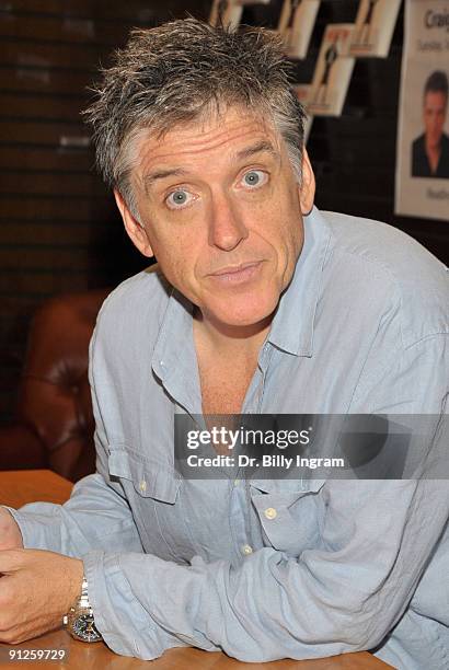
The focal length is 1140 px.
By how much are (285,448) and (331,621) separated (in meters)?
0.32

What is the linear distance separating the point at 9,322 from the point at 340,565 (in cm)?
316

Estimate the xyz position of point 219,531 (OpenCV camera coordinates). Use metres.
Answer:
(-0.01, 0.34, 1.97)

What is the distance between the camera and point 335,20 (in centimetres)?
367

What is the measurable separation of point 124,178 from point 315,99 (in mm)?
1844

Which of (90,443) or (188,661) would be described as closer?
(188,661)

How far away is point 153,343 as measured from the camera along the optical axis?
2.14m

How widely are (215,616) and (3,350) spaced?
311cm

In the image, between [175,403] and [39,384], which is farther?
[39,384]

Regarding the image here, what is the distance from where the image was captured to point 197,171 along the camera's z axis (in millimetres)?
1790

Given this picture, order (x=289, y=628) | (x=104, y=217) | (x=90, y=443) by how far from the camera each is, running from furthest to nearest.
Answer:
(x=104, y=217), (x=90, y=443), (x=289, y=628)

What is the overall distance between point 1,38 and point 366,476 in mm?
3199

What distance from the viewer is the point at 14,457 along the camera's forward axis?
11.6ft

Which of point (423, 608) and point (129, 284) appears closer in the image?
point (423, 608)

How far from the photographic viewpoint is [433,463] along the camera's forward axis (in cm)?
175

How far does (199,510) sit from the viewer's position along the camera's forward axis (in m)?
1.97

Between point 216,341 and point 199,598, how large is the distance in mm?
540

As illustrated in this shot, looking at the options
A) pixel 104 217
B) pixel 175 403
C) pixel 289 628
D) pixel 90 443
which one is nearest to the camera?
pixel 289 628

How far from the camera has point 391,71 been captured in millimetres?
3375

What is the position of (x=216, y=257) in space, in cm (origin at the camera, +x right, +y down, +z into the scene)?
(-1, -12, 182)

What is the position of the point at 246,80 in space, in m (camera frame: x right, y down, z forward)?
(0.04, -0.41, 1.82)

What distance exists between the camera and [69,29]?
4488 mm

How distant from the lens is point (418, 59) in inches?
126
